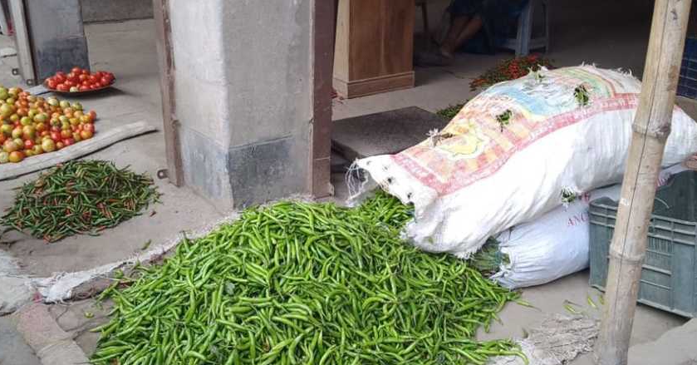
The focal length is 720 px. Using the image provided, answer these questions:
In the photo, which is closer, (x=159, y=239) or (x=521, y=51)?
(x=159, y=239)

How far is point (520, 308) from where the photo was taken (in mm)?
3818

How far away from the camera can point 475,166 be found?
379cm

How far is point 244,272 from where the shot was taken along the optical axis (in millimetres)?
3278

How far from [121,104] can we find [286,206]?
13.0 ft

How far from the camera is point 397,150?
4.98 m

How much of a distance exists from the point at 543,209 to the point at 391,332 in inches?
45.0

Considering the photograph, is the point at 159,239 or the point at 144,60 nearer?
the point at 159,239

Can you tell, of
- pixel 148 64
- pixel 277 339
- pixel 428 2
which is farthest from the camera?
pixel 428 2

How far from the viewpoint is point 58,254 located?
429 cm

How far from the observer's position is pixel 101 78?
724 cm

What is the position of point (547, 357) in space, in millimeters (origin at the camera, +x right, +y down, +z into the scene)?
(924, 815, 3360)

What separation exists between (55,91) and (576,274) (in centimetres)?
539

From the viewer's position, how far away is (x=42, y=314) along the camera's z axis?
3551 millimetres

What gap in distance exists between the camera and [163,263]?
4.01 m

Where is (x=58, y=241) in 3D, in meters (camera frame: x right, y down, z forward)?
(-1.83, 0.37, 4.45)

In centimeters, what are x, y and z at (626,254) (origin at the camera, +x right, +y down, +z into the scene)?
(102, 27, 269)

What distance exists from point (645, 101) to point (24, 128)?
4.80m

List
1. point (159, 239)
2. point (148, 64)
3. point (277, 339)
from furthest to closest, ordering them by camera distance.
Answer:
1. point (148, 64)
2. point (159, 239)
3. point (277, 339)

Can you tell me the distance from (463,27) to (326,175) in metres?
4.61

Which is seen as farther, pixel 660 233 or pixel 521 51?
pixel 521 51

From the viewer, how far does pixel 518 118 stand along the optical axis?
12.7 feet

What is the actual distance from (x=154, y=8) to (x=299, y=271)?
242 centimetres
